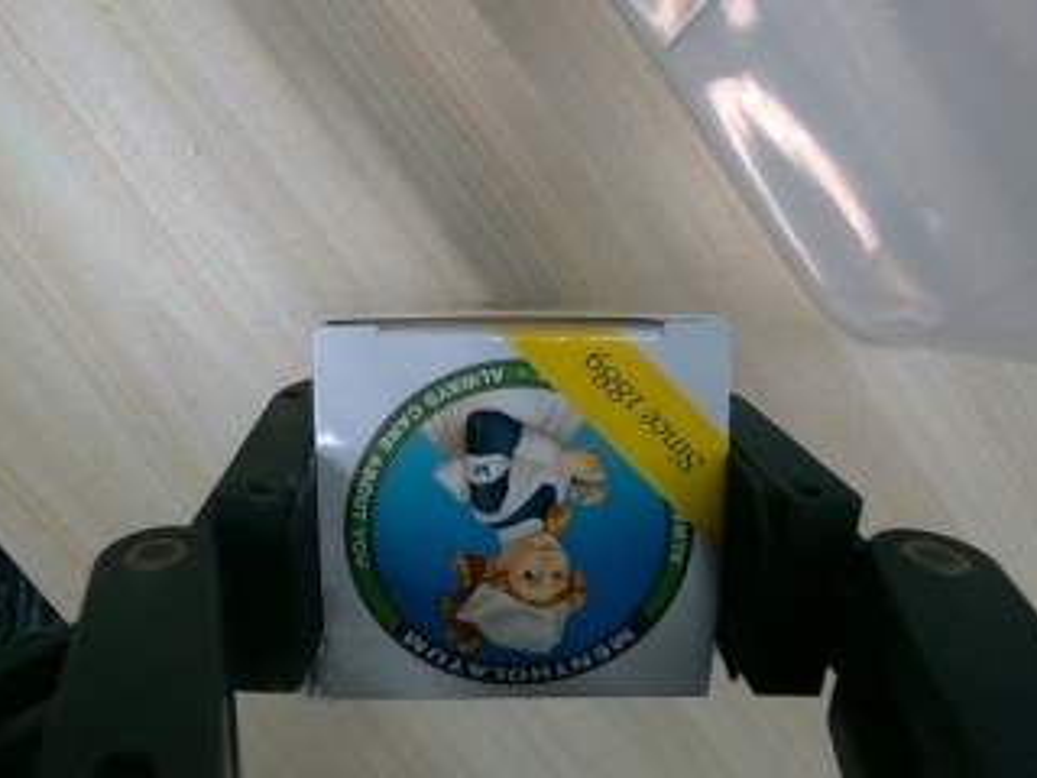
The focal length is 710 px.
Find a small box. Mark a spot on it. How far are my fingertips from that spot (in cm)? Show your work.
Where the fingertips would meet: pixel (498, 429), depth ≈ 11.2 cm
Small box: pixel (523, 445), depth ≈ 7.3 cm
Forward = object depth − fingertip depth = 7.3 − 11.2 = -3.9 cm
Right of the fingertips ≈ -0.1 cm
Down from the fingertips ≈ -0.1 cm
Straight-line distance = √(forward² + right² + down²) = √((-3.9)² + (-0.1)² + (-0.1)²) = 3.9 cm
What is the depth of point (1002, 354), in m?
0.168
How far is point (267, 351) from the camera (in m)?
0.164
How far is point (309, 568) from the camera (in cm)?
7.3
